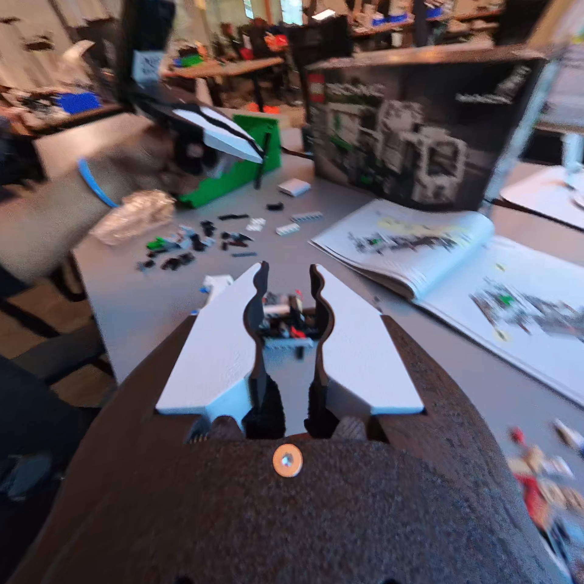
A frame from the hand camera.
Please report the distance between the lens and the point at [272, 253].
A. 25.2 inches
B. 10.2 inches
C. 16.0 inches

C

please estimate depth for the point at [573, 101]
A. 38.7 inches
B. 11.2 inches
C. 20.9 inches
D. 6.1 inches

B

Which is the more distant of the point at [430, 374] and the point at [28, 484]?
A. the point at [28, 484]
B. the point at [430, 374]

A

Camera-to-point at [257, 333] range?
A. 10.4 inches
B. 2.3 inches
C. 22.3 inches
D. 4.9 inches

A

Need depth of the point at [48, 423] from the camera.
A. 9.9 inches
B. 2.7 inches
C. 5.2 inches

A

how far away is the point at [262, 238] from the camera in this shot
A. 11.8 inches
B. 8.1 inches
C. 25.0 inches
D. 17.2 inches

D

